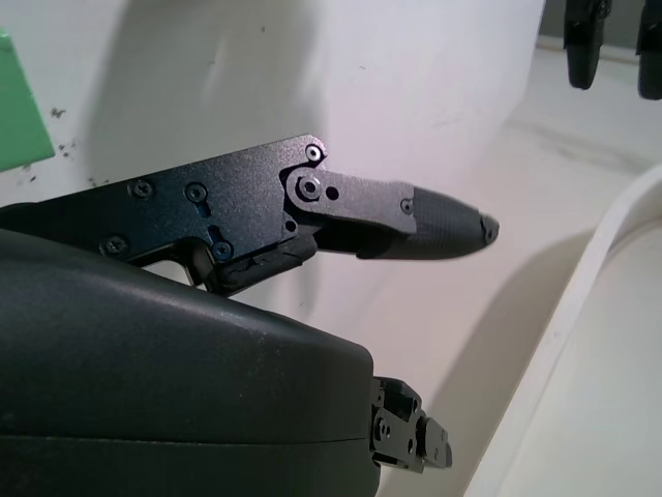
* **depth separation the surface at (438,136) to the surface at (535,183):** 53.5 cm
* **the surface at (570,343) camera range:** 81.1 cm
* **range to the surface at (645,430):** 70.6 cm
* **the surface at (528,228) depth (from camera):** 108.5 cm
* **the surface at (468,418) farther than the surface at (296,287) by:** 32.4 cm
